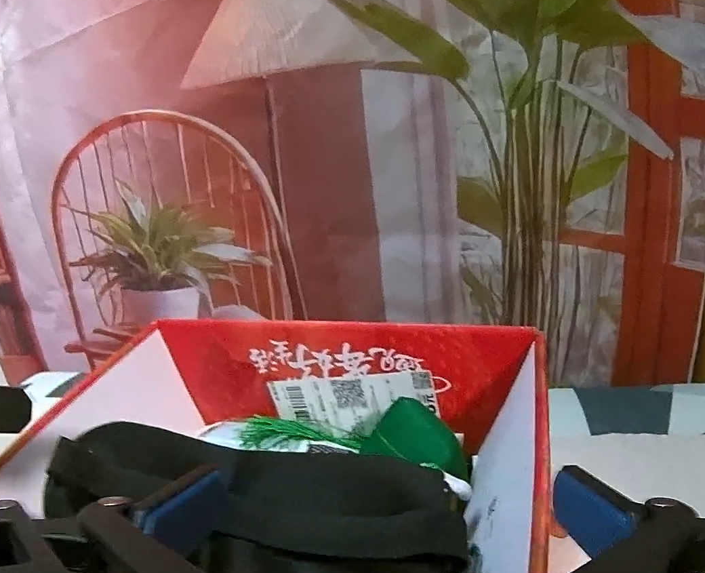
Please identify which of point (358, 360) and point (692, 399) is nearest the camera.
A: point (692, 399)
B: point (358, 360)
B
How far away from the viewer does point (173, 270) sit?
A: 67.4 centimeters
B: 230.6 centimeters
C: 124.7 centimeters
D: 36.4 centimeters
A
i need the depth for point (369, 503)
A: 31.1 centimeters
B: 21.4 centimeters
B
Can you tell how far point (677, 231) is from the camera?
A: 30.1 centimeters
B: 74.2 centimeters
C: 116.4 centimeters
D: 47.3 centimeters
D
